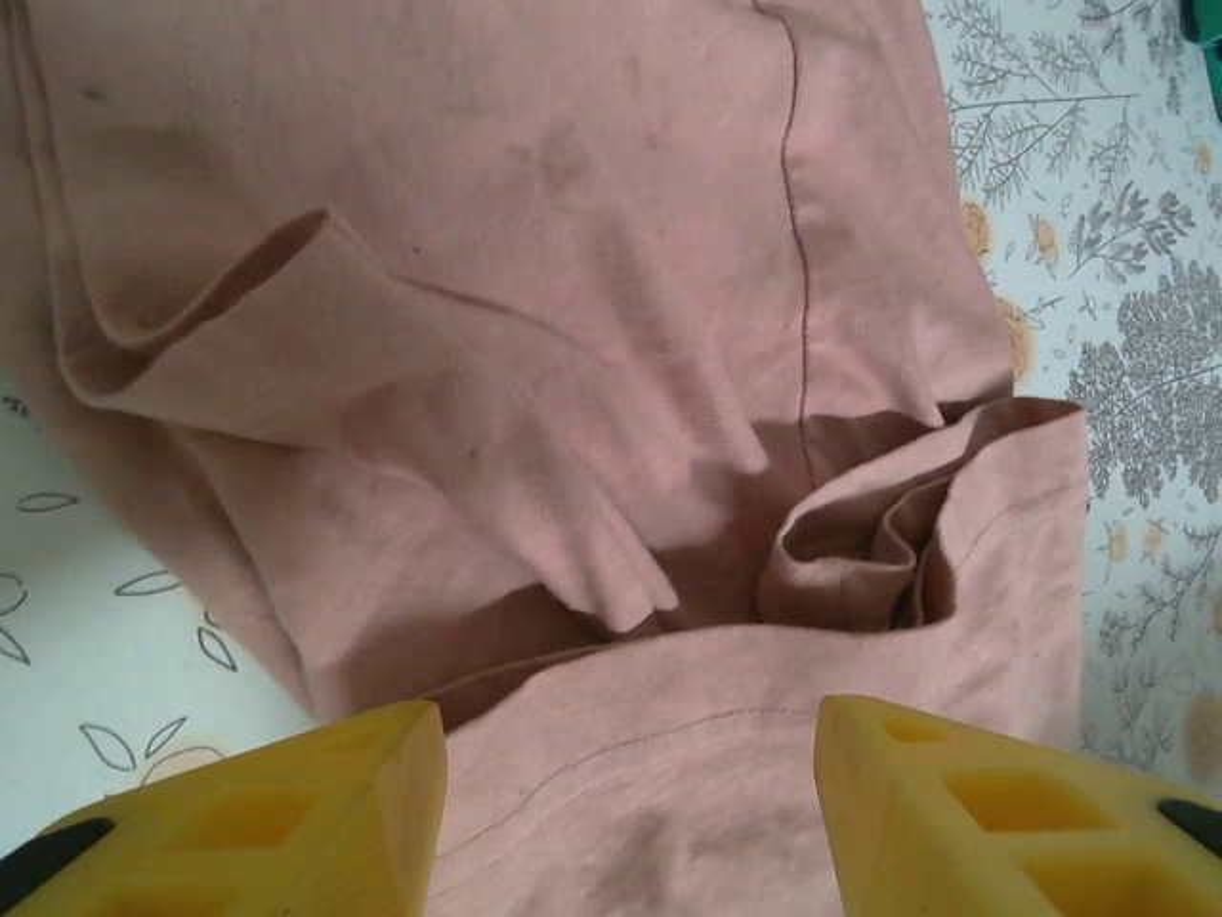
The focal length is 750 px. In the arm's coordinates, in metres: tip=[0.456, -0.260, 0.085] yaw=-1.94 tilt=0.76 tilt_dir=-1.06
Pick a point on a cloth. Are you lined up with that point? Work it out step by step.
Cloth: at (537, 354)
Going straight down, the gripper lands at: (502, 679)
Gap right in the image ≈ 0.015 m
Gap up in the image ≈ 0.064 m
Image right, in the arm's axes = (cos(yaw), sin(yaw)) = (cos(-1.94), sin(-1.94)) = (-0.361, -0.933)
Image up, in the arm's axes = (-sin(yaw), cos(yaw)) = (0.933, -0.361)
Move = gap right × image right + gap up × image up = 0.015 × (-0.361, -0.933) + 0.064 × (0.933, -0.361) = (0.054, -0.037) m
New position = tip + move = (0.456, -0.260) + (0.054, -0.037) = (0.510, -0.297) m
Distance to move = √(0.054² + (-0.037)²) = 0.065 m
Lined up (within 0.02 m)? 0.065 ≥ 0.02, so no
